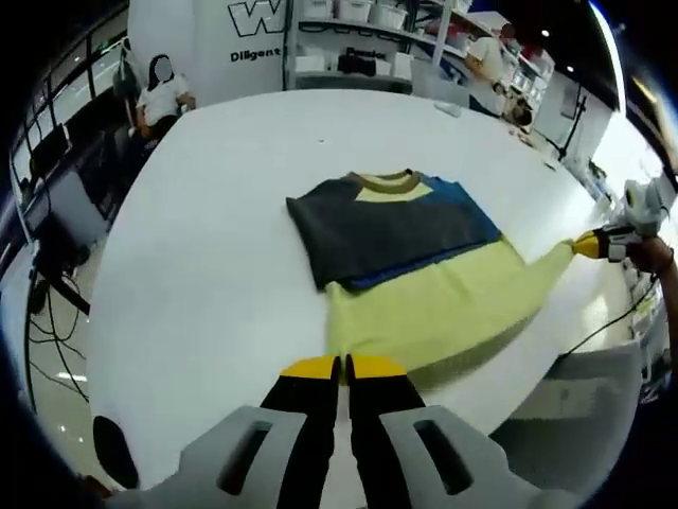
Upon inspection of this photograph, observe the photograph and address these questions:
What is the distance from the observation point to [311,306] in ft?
0.765

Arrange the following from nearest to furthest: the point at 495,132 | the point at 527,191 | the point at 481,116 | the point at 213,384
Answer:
the point at 213,384
the point at 527,191
the point at 495,132
the point at 481,116

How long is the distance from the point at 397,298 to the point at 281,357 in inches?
5.51

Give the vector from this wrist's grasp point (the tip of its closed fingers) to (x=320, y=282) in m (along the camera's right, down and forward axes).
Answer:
(-0.024, -0.020, 0.120)

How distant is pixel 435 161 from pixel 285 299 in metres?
0.448

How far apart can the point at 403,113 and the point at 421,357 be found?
787 millimetres

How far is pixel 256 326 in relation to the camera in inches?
8.39

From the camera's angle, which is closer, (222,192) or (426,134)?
(222,192)

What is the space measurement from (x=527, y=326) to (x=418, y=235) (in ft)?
0.708

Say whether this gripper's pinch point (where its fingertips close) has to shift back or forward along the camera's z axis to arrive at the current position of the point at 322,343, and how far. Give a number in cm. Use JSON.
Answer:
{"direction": "forward", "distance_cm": 8.7}

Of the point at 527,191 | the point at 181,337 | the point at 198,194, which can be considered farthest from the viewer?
the point at 527,191

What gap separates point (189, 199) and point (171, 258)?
0.126m

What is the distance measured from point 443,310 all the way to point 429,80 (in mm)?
1359

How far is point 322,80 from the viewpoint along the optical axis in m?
1.830

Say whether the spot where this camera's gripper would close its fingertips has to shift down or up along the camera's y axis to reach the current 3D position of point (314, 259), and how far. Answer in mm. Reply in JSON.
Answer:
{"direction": "up", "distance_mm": 45}

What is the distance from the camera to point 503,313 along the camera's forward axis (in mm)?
229

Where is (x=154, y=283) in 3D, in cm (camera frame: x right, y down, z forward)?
(-25.4, 3.9, 21.9)

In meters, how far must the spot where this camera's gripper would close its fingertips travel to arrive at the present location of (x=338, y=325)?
0.098

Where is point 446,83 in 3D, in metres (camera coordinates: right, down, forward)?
(0.643, -1.077, 1.005)

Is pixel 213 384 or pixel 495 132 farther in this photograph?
pixel 495 132

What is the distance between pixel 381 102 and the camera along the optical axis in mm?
755

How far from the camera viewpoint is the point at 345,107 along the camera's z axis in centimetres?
64.4

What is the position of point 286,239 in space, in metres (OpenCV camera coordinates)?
(-0.075, -0.020, 0.284)

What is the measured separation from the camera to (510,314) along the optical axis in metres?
0.228

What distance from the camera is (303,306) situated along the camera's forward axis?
232 millimetres

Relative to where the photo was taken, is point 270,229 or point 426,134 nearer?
point 270,229

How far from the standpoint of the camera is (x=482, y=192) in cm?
41.6
